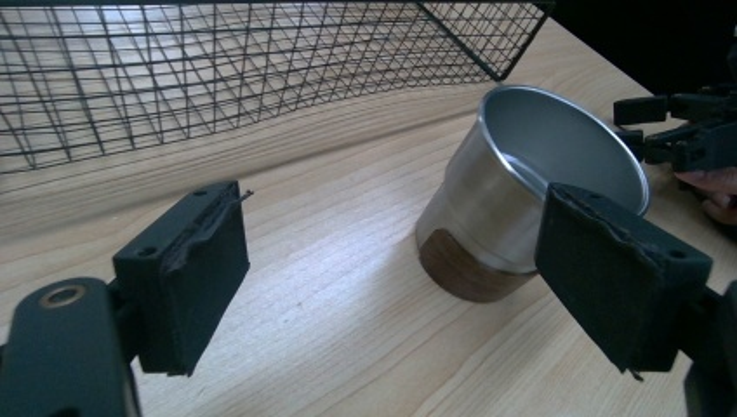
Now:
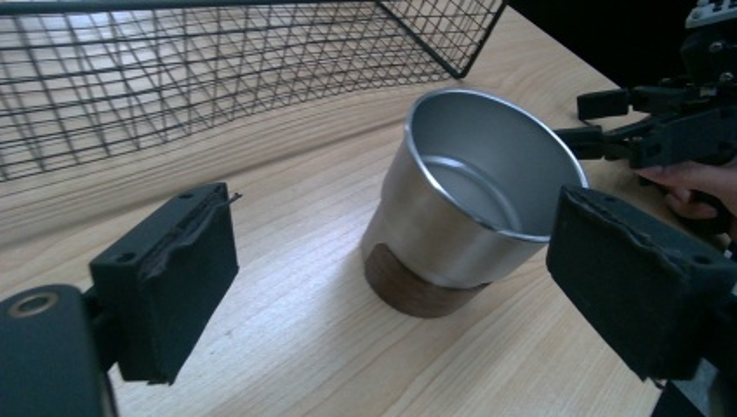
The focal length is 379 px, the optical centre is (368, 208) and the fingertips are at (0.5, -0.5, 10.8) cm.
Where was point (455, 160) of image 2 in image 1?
[509, 155]
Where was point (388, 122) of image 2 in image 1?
[435, 119]
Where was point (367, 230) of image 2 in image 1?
[421, 218]
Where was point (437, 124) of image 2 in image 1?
[502, 118]
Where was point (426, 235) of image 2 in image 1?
[492, 217]
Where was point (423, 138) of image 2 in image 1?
[492, 129]
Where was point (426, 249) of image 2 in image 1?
[490, 231]
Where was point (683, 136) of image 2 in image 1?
[728, 141]
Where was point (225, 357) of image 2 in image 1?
[297, 325]
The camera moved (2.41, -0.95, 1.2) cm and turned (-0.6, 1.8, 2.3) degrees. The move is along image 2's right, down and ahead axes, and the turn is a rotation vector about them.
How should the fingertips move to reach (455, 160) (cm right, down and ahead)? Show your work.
Same point in image 1: (509, 155)
Lens distortion: small
With the camera's turn undone = (509, 155) rotated by (0.6, -1.8, -2.3) degrees = (494, 146)
Disparity in x = 494 − 455 = 39 px
Pixels from centre = 494 − 368 = 126 px
Depth = (focal length × move right − pixels from centre × move ahead) / disparity = (379 × 2.41 − 126 × 1.2) / 39 = (913.39 − 151.2) / 39 = 762.19 / 39 = 19.5 cm
Right of the camera = (x − centre x) × depth / focal length = (455 − 368) × 19.5 / 379 = 4.5 cm
Down from the camera = (y − centre y) × depth / focal length = (160 − 208) × 19.5 / 379 = -2.5 cm
From the fingertips = (right, down, depth) − fingertips = (4.5, -2.5, 19.5) − (0.5, -0.5, 10.8) = (4.0, -2.0, 8.7) cm
Between the fingers? no
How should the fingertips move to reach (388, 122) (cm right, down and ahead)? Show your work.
Same point in image 1: (435, 119)
Lens distortion: small
With the camera's turn undone = (435, 119) rotated by (0.6, -1.8, -2.3) degrees = (419, 113)
Disparity in x = 419 − 388 = 31 px
Pixels from centre = 419 − 368 = 51 px
Depth = (focal length × move right − pixels from centre × move ahead) / disparity = (379 × 2.41 − 51 × 1.2) / 31 = (913.39 − 61.2) / 31 = 852.19 / 31 = 27.5 cm
Right of the camera = (x − centre x) × depth / focal length = (388 − 368) × 27.5 / 379 = 1.5 cm
Down from the camera = (y − centre y) × depth / focal length = (122 − 208) × 27.5 / 379 = -6.2 cm
From the fingertips = (right, down, depth) − fingertips = (1.5, -6.2, 27.5) − (0.5, -0.5, 10.8) = (1.0, -5.7, 16.7) cm
Between the fingers? no
